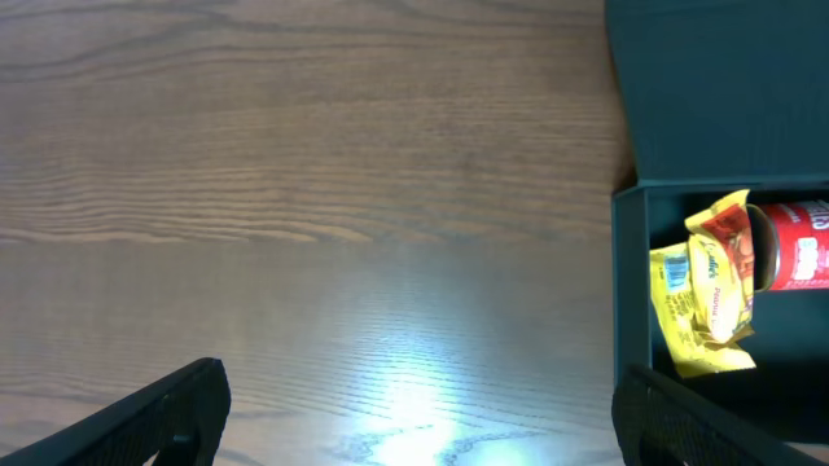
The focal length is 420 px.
1. Give me the range from the camera to the can.
0.291m
2. how far do I still have to push forward to be even with the yellow packet at (720,247)
0.197m
3. Can you see if the can is left of the fingertips? Reply YES or NO.
NO
4. Tell me which way, left or right, the TCP should go for the yellow packet at (720,247).
right
